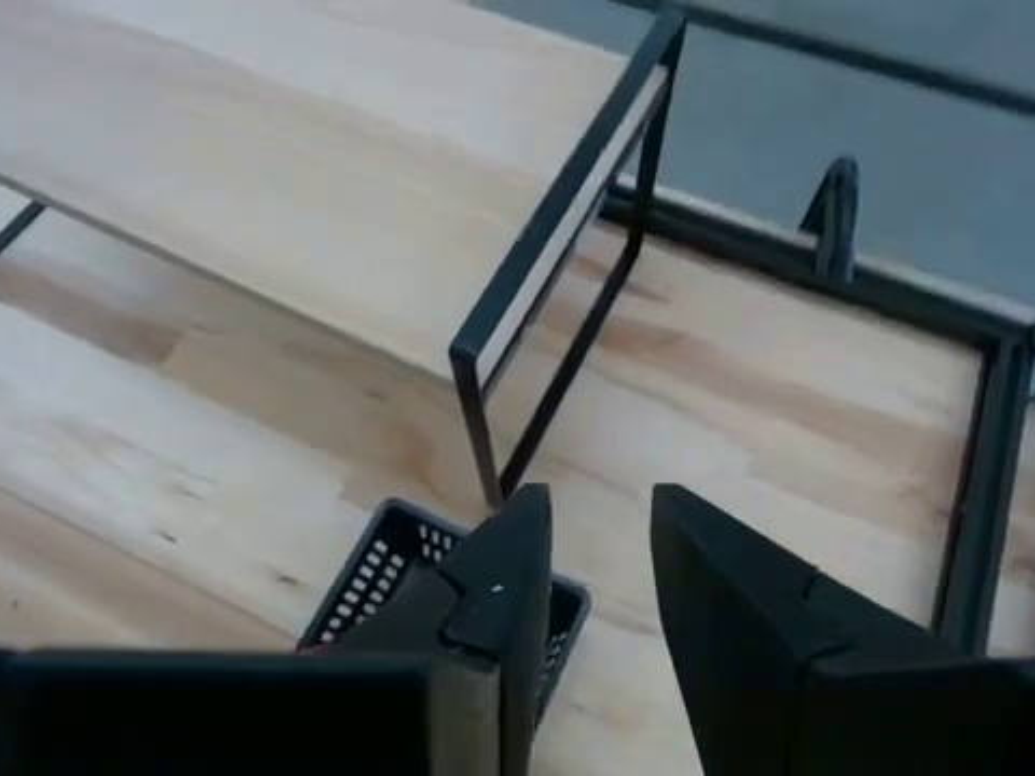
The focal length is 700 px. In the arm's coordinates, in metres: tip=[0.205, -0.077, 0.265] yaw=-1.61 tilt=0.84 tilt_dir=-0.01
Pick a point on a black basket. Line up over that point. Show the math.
Black basket: pixel (408, 539)
Going straight down, the gripper lands at: (575, 682)
Error right in the image ≈ -0.086 m
Error up in the image ≈ 0.066 m
Image right, in the arm's axes = (cos(yaw), sin(yaw)) = (cos(-1.61), sin(-1.61)) = (-0.039, -0.999)
Image up, in the arm's axes = (-sin(yaw), cos(yaw)) = (0.999, -0.039)
Move = error right * image right + error up * image up = -0.086 * (-0.039, -0.999) + 0.066 * (0.999, -0.039) = (0.069, 0.083) m
Target = tip + move = (0.205, -0.077) + (0.069, 0.083) = (0.274, 0.006) m
Distance to move = sqrt(0.069^2 + 0.083^2) = 0.108 m
Lined up before moving (within 0.02 m)? 0.108 >= 0.02, so no
